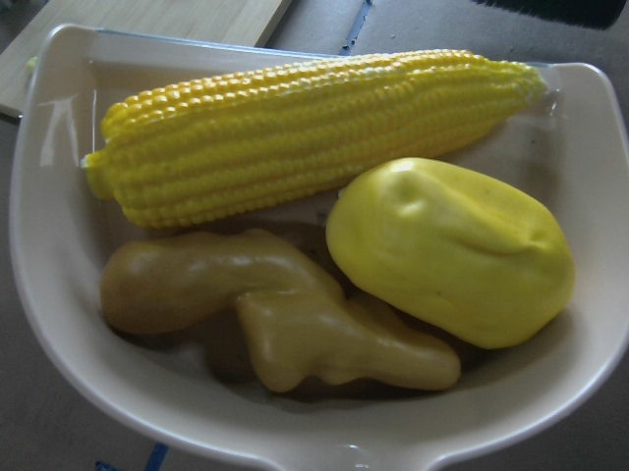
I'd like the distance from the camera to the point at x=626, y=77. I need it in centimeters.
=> 47.3 centimetres
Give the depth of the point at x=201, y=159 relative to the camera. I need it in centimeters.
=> 16.1 centimetres
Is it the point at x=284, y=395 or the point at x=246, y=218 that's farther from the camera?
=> The point at x=246, y=218
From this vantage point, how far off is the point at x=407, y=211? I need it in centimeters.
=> 14.7 centimetres
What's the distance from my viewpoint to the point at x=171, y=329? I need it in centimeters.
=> 16.4 centimetres
